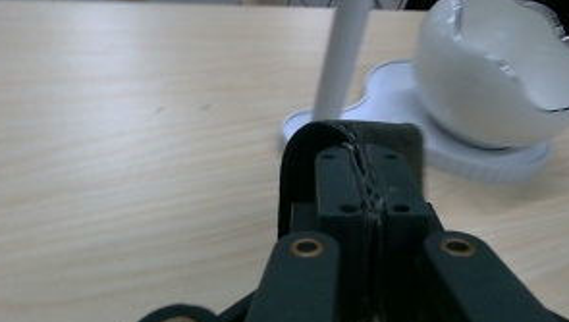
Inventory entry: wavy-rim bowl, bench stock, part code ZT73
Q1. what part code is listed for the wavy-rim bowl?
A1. The listed part code is ZT73.

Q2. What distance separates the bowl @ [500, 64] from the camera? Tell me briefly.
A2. 25.2 cm, roughly.

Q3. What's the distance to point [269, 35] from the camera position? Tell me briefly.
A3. Depth: 44.5 cm.

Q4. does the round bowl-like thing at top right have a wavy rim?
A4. Yes, it's wavy

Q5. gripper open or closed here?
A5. Closed

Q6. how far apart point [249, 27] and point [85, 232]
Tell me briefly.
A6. approx 30.0 cm

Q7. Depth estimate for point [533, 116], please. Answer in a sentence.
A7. That's 26.2 cm.

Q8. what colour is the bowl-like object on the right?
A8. White

